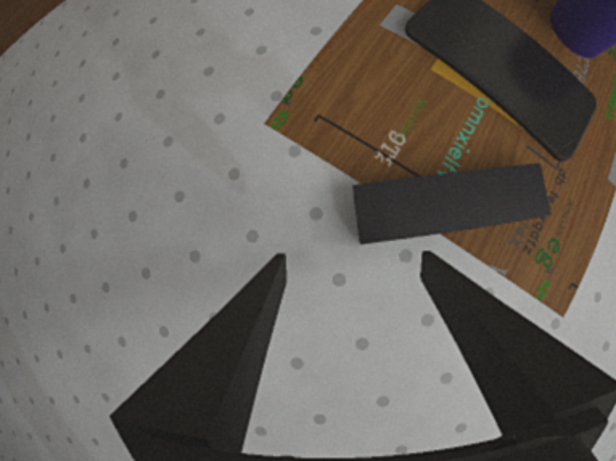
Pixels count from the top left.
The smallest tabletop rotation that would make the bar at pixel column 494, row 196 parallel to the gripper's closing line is 6°.
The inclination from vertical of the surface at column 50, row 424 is 90°.
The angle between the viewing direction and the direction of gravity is 9°.
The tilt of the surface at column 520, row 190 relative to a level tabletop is 0°.
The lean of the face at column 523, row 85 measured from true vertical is 90°.
